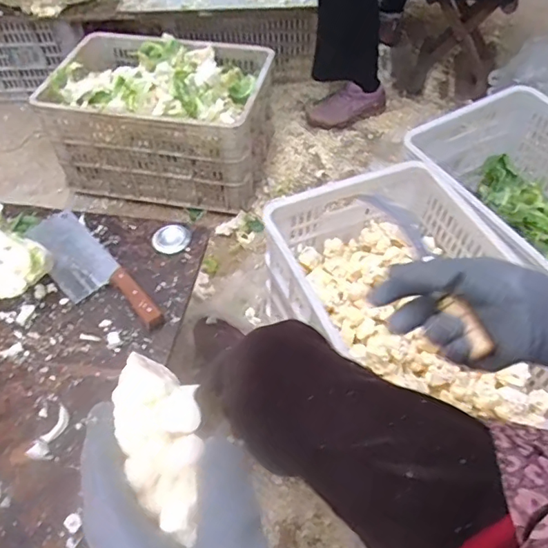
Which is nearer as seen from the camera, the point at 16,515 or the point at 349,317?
the point at 16,515

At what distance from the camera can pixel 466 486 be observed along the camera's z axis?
1.426ft

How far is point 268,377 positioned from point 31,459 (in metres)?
0.375

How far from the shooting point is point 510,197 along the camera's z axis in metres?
1.236

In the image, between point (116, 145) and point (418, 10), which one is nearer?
point (116, 145)

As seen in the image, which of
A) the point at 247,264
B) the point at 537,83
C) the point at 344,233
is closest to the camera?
the point at 344,233

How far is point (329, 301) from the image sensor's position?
0.944m

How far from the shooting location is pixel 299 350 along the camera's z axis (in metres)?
0.499

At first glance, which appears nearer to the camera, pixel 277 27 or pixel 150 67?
pixel 150 67

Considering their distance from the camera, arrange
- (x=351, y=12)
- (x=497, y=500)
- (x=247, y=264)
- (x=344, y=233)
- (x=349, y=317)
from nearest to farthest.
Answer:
(x=497, y=500), (x=349, y=317), (x=344, y=233), (x=247, y=264), (x=351, y=12)

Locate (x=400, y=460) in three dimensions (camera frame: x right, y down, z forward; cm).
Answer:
(11.1, 16.3, 45.3)

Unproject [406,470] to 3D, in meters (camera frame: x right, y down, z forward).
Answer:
(0.116, 0.172, 0.452)

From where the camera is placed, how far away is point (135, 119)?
47.05 inches

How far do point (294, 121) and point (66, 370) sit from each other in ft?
3.701

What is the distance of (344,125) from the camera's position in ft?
5.252

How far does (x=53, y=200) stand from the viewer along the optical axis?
1406 millimetres

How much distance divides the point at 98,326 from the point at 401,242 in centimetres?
61.9

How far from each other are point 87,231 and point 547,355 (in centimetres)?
75.3

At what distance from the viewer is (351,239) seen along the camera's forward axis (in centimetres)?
108.1

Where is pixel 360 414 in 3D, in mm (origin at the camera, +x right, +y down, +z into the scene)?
(79, 129, 473)

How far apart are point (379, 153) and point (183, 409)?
1353mm

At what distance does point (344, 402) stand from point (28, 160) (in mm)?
1416

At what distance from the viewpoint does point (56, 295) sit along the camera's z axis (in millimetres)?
826
